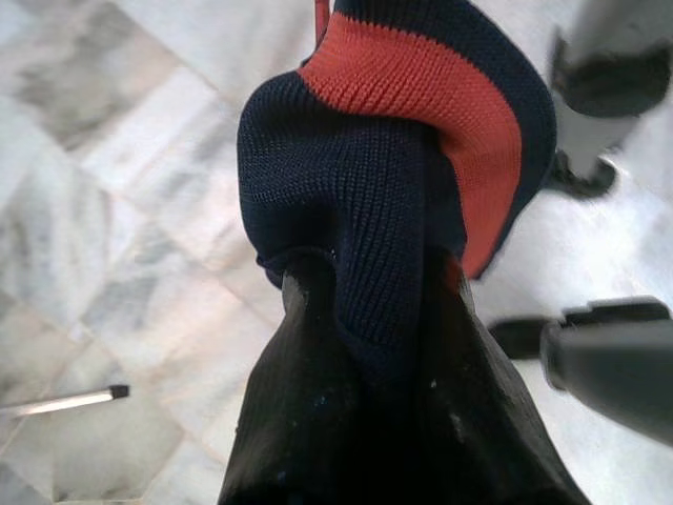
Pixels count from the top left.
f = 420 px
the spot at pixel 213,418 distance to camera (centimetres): 75.6
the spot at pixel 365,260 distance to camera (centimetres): 6.3
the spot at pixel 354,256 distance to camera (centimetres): 6.4
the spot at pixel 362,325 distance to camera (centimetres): 6.0
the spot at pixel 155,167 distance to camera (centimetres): 82.3
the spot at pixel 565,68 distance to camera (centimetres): 32.1
